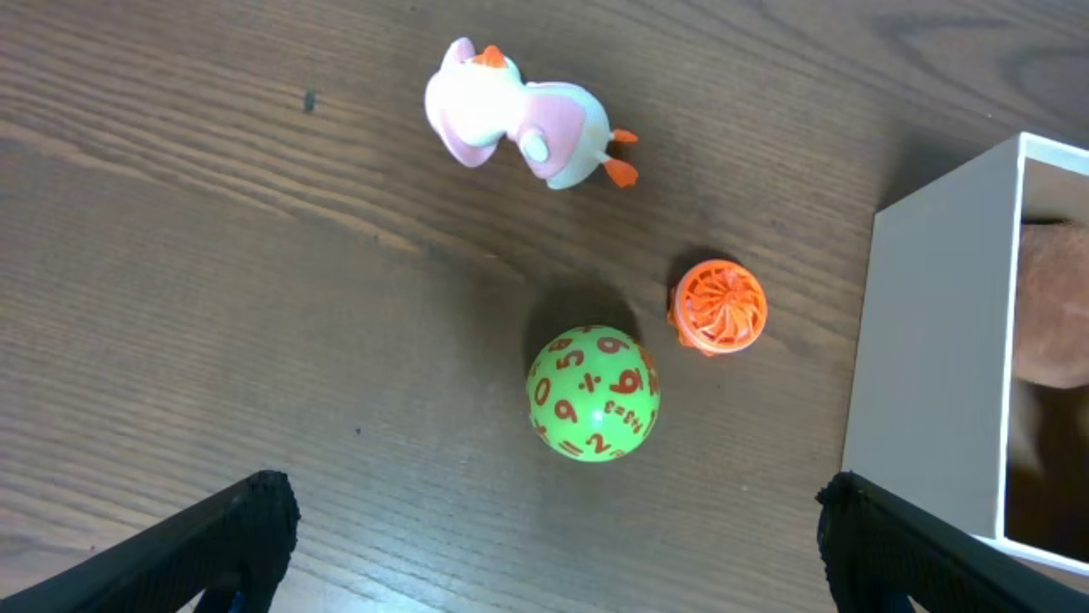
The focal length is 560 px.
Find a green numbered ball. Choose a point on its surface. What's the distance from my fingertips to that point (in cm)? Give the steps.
Where the fingertips would meet: pixel (542, 503), depth ≈ 9.5 cm
Green numbered ball: pixel (591, 385), depth ≈ 24.6 cm
Forward = object depth - fingertip depth = 24.6 - 9.5 = 15.1 cm
Right of the fingertips ≈ 2.0 cm
Down from the fingertips ≈ 0.1 cm
Straight-line distance = √(forward² + right² + down²) = √(15.1² + 2.0² + 0.1²) = 15.2 cm
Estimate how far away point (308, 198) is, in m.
0.317
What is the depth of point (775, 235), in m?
0.344
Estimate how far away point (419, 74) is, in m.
0.342
